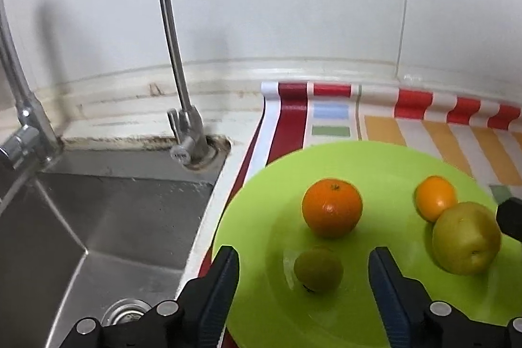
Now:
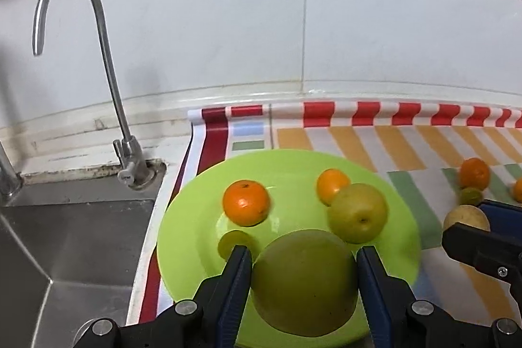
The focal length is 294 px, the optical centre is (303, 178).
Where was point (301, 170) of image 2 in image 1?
[396, 171]
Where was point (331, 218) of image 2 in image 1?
[433, 239]
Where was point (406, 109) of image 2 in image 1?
[505, 113]
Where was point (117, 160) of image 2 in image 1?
[171, 133]
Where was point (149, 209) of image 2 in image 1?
[206, 195]
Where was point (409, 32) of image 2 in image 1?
[515, 26]
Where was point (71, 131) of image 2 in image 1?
[122, 96]
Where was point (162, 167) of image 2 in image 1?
[225, 145]
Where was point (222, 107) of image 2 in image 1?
[303, 83]
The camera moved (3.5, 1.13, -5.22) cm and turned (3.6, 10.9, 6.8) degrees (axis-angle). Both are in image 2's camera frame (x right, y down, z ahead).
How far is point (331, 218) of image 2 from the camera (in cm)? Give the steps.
In image 1: (433, 239)
Lens distortion: too large to triangulate
Depth by eye ~ 23.4 cm
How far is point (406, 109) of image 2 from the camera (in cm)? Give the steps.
In image 1: (505, 113)
Lens distortion: too large to triangulate
Depth by eye ~ 40.5 cm
